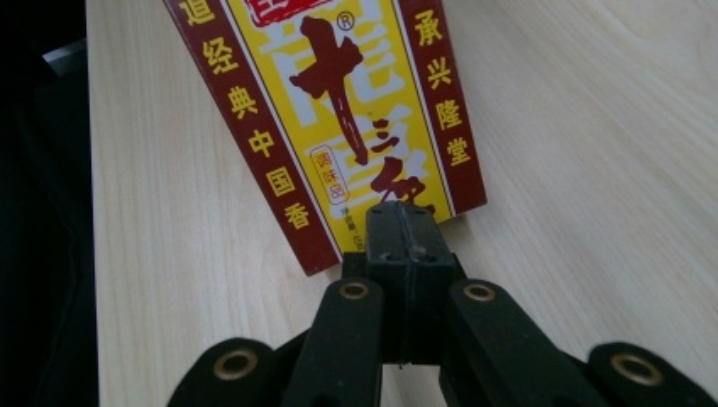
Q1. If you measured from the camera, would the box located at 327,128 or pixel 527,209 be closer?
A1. the box located at 327,128

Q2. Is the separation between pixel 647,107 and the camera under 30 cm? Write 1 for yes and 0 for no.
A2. 1

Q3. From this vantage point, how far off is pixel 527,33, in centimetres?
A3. 15.3 cm

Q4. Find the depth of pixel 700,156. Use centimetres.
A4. 12.0 cm

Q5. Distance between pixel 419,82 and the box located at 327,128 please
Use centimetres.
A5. 2.8 cm

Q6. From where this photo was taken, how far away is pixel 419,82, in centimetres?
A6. 9.9 cm

